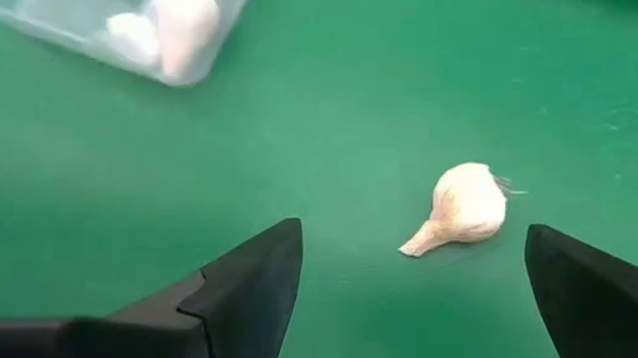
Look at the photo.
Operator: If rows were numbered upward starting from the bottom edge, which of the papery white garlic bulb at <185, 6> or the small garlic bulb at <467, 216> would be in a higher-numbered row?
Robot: the papery white garlic bulb
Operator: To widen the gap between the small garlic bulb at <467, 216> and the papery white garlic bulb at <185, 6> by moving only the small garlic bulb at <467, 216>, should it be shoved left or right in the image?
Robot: right
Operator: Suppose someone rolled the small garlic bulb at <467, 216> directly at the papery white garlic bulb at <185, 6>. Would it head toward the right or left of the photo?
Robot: left
